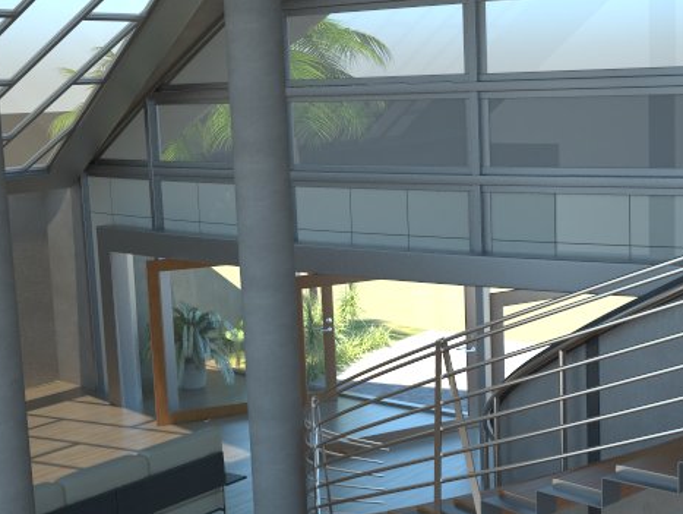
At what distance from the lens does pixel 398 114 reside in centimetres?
1297

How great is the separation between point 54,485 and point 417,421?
513 cm

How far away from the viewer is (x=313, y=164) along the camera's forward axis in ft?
45.3

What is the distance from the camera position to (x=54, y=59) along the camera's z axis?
44.8ft

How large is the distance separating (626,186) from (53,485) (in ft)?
18.0

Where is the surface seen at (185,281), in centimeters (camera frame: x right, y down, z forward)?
(-183, 30, 1551)

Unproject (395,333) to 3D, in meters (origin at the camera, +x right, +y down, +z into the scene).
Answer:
(0.59, 0.83, 14.15)

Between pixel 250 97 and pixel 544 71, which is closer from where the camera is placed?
pixel 250 97

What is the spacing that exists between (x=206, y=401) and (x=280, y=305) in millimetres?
7046

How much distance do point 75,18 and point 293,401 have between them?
18.3ft

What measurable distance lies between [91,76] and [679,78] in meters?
6.57

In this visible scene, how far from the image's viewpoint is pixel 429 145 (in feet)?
41.9

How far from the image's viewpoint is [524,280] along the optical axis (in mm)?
11925

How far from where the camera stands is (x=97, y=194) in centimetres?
1701

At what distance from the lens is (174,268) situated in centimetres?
1543

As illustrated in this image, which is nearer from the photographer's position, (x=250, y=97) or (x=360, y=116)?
(x=250, y=97)

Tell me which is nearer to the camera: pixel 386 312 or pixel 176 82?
pixel 386 312

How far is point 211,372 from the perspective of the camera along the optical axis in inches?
620

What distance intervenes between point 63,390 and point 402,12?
25.6 feet

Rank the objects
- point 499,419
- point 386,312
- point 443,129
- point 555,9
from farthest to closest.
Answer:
point 386,312 → point 443,129 → point 555,9 → point 499,419

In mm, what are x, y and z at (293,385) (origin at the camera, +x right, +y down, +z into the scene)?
(-332, 898, 9075)

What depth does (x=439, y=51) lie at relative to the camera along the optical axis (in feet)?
41.2

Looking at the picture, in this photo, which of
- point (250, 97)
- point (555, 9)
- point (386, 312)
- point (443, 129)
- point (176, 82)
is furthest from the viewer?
point (176, 82)
